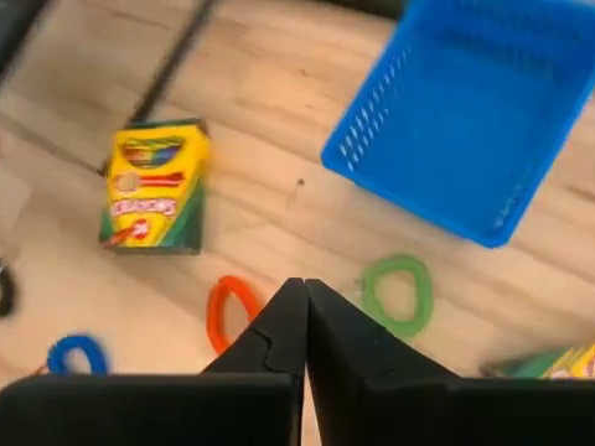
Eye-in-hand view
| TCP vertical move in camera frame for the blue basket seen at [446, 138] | up |
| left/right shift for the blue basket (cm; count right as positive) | 11.3 |
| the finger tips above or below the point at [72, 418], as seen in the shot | above |
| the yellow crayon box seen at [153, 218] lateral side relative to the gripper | left |
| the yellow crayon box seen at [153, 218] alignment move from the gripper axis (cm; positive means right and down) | -9.8, 4.3 |
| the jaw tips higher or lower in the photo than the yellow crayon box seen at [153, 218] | lower |
